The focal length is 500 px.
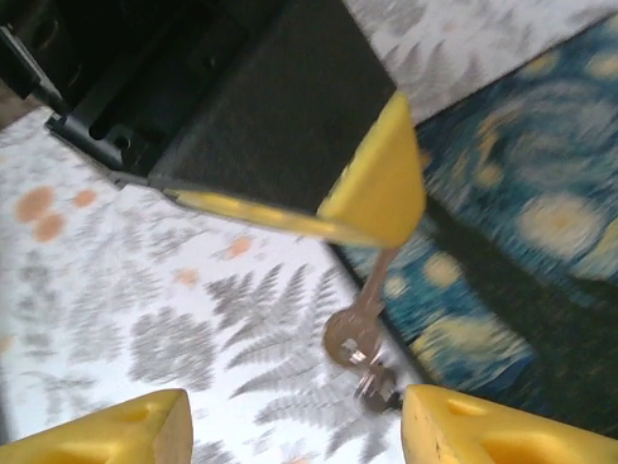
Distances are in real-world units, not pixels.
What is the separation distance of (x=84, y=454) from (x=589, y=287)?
18.9 centimetres

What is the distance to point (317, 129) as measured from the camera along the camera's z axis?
10.5 cm

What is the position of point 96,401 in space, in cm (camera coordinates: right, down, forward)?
(-13.8, 11.0, 31.6)

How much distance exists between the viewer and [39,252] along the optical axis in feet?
1.32

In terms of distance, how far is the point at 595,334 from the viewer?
0.19 meters

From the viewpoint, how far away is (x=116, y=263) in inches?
14.77

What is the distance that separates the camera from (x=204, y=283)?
0.35 metres

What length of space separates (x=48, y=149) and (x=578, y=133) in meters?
0.46

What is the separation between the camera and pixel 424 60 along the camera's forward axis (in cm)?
41.5

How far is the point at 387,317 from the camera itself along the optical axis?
8.25 inches

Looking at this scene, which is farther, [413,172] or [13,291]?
[13,291]

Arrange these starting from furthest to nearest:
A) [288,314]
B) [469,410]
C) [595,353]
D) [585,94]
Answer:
[288,314], [585,94], [595,353], [469,410]

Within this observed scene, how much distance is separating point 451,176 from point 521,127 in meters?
0.04

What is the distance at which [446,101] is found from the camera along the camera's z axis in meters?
0.38

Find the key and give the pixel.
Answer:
[358,326]

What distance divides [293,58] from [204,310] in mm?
256

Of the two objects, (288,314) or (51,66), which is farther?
(288,314)

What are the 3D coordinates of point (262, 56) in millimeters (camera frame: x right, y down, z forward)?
(-10, -37, 102)
